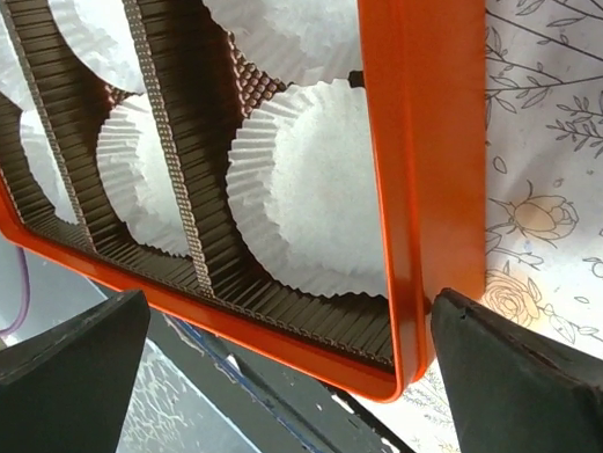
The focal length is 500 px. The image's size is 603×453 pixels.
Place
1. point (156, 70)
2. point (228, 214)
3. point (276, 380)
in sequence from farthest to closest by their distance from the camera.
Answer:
1. point (276, 380)
2. point (228, 214)
3. point (156, 70)

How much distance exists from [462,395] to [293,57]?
120 mm

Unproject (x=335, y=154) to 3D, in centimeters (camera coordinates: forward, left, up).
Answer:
(19.6, -1.3, 2.8)

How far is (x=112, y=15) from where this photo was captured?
230 millimetres

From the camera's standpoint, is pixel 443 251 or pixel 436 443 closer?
pixel 443 251

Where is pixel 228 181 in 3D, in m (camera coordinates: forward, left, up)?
(0.215, 0.031, 0.019)

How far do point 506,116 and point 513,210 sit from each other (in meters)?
0.032

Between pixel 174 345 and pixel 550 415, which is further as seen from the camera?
pixel 174 345

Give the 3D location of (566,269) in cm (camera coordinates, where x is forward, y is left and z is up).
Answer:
(16.8, -8.8, -1.4)

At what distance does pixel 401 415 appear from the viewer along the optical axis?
255mm

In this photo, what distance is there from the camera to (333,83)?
180 millimetres

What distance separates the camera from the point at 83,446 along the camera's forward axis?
10.2cm

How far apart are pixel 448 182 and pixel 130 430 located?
55.0cm

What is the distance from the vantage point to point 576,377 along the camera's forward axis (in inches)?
3.11

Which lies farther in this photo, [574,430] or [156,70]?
[156,70]

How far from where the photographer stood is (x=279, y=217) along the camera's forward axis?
22.0cm

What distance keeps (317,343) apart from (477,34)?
11.6 cm

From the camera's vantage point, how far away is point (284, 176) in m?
0.211

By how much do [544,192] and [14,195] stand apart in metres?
0.320

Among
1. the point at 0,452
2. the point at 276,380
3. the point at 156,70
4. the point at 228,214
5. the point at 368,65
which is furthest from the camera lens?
the point at 276,380

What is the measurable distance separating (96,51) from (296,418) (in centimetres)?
24.2

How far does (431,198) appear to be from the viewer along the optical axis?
0.137 m

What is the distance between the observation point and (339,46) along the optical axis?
0.167m
